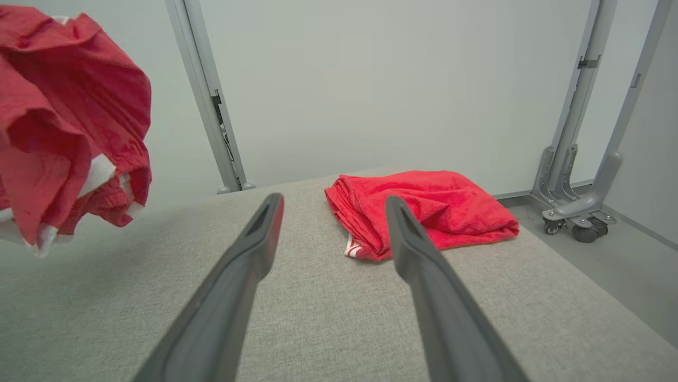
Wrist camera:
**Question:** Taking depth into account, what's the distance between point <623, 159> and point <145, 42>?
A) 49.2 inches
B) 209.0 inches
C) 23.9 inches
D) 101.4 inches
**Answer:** A) 49.2 inches

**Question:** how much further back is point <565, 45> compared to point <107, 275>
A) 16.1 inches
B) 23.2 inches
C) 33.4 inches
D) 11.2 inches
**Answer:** A) 16.1 inches

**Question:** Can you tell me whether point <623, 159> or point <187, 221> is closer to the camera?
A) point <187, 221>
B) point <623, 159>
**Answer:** A) point <187, 221>

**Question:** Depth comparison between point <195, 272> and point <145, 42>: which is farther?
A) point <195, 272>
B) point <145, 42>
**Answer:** B) point <145, 42>

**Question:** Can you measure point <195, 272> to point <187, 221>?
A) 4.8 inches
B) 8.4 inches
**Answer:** A) 4.8 inches

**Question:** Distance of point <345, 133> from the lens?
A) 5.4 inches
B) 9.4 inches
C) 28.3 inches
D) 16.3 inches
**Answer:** C) 28.3 inches

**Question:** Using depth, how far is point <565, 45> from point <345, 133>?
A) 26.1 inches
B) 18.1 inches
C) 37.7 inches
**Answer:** A) 26.1 inches

